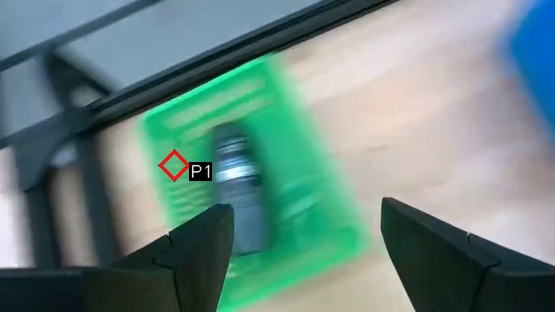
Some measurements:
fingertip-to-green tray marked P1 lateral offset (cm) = left: 10
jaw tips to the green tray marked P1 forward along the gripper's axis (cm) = 11
